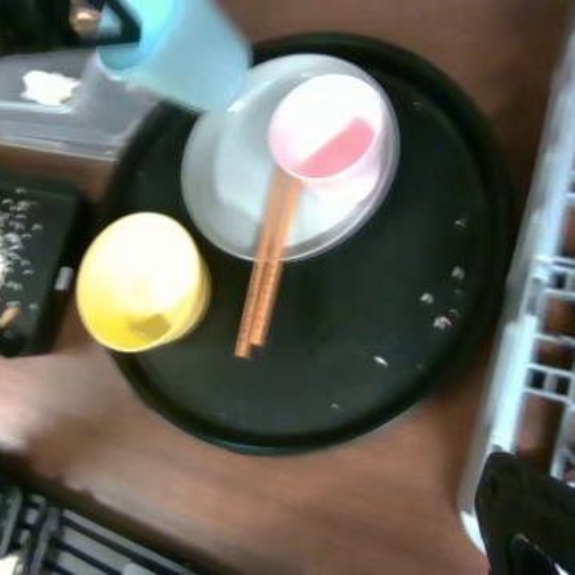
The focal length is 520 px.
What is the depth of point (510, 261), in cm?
35.3
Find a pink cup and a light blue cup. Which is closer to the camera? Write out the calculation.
Pink cup: pixel (331, 117), depth ≈ 38.7 cm
Light blue cup: pixel (186, 63), depth ≈ 33.0 cm
Compare the depths: 33.0 < 38.7
Closer: light blue cup
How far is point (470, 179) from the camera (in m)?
0.39
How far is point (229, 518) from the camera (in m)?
0.42
